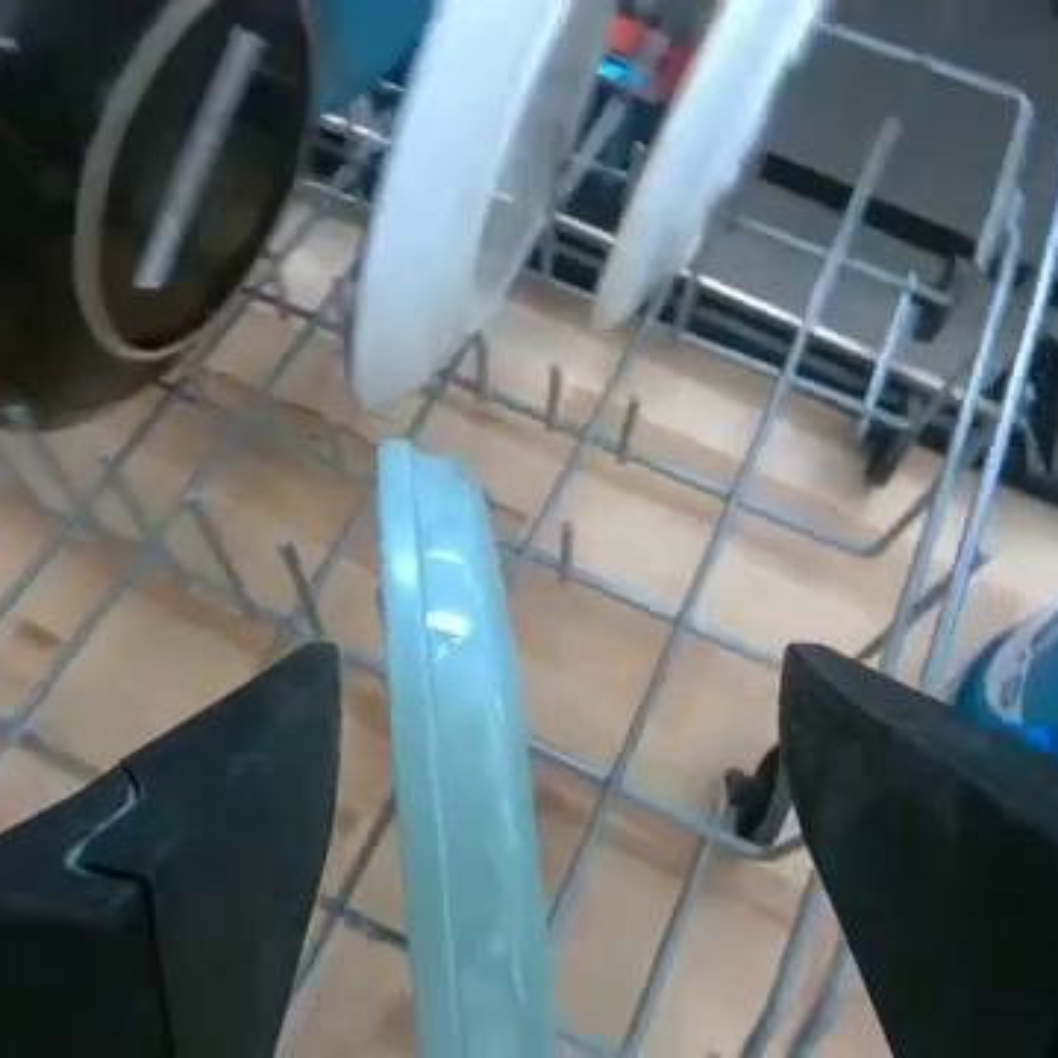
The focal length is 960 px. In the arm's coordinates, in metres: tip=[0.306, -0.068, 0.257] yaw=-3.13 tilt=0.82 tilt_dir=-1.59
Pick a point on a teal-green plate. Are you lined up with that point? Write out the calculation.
Teal-green plate: pixel (465, 777)
Where the gripper would land if lowered vertically: (512, 898)
Gap right in the picture ≈ -0.015 m
Gap up in the picture ≈ -0.001 m
Picture right, in the arm's axes = (cos(yaw), sin(yaw)) = (cos(-3.13), sin(-3.13)) = (-1.000, -0.012)
Picture up, in the arm's axes = (-sin(yaw), cos(yaw)) = (0.012, -1.000)
Move = gap right × picture right + gap up × picture up = -0.015 × (-1.000, -0.012) + (-0.001) × (0.012, -1.000) = (0.015, 0.001) m
Goal = tip + move = (0.306, -0.068) + (0.015, 0.001) = (0.321, -0.067) m
Length of the move = √(0.015² + 0.001²) = 0.015 m
Lined up (within 0.02 m)? 0.015 < 0.02, so yes
